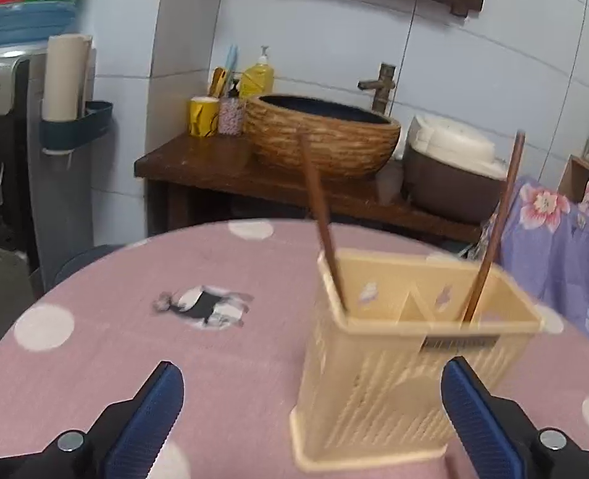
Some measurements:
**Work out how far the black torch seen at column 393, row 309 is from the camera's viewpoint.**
I can't tell, because I don't see any black torch.

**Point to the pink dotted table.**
column 95, row 340

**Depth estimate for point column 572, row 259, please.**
719 mm or so.

